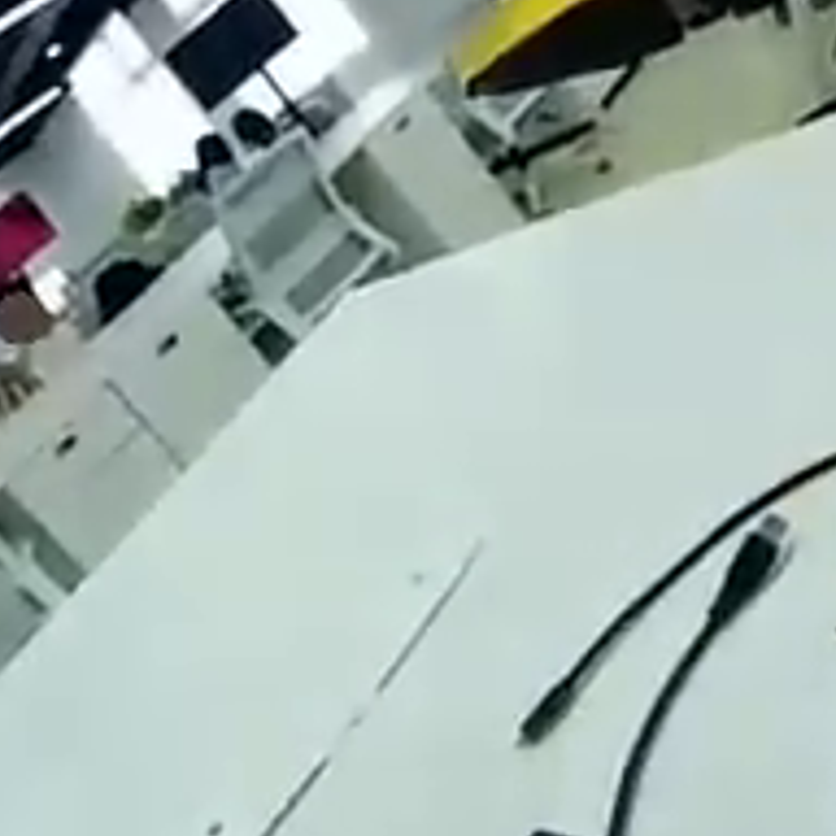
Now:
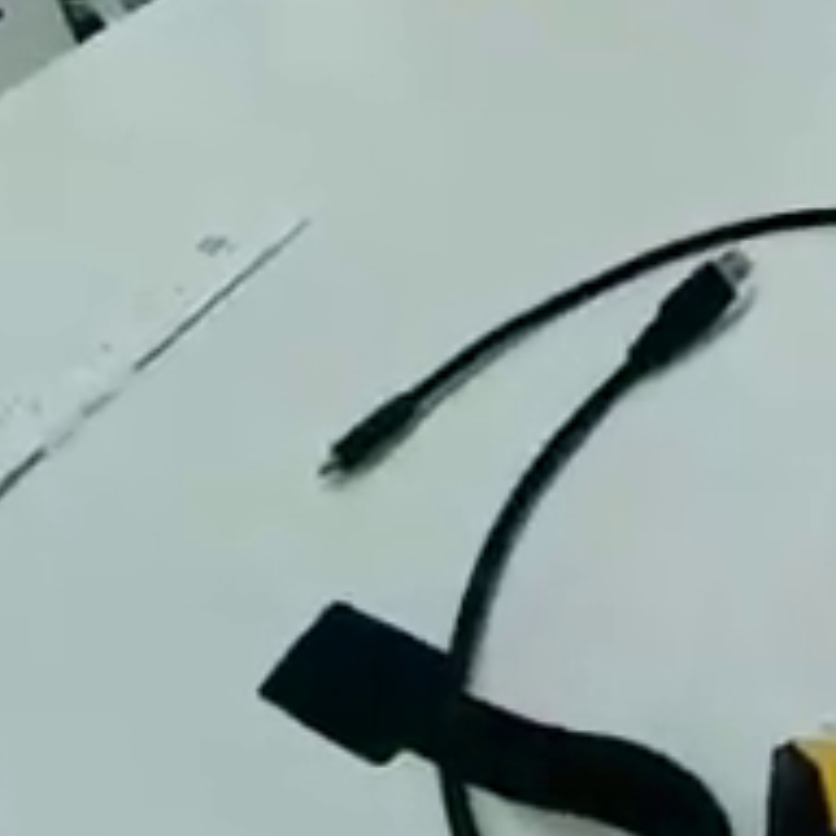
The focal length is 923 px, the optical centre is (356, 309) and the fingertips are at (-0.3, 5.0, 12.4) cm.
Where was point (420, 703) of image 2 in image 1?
out of view
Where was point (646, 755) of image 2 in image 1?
out of view
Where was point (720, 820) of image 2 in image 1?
out of view
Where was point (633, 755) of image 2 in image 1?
out of view
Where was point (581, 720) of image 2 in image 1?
out of view
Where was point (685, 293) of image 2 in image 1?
[742, 559]
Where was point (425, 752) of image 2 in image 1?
out of view
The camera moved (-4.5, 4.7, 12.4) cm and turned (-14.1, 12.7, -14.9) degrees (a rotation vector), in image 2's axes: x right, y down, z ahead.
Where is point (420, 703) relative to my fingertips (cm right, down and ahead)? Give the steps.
Match in image 1: out of view, so can't triangulate
Depth ≈ 21.0 cm
Right of the camera ≈ 1.6 cm
Down from the camera ≈ 9.6 cm
Offset = (right, down, depth) − fingertips = (1.6, 9.6, 21.0) − (-0.3, 5.0, 12.4) = (1.9, 4.6, 8.6) cm
Would closing now pinch that exact spot? no
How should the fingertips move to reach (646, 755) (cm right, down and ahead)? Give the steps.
Match in image 1: out of view, so can't triangulate
Depth ≈ 17.0 cm
Right of the camera ≈ 6.1 cm
Down from the camera ≈ 9.3 cm
Offset = (right, down, depth) − fingertips = (6.1, 9.3, 17.0) − (-0.3, 5.0, 12.4) = (6.4, 4.3, 4.6) cm
Would closing now pinch that exact spot? no
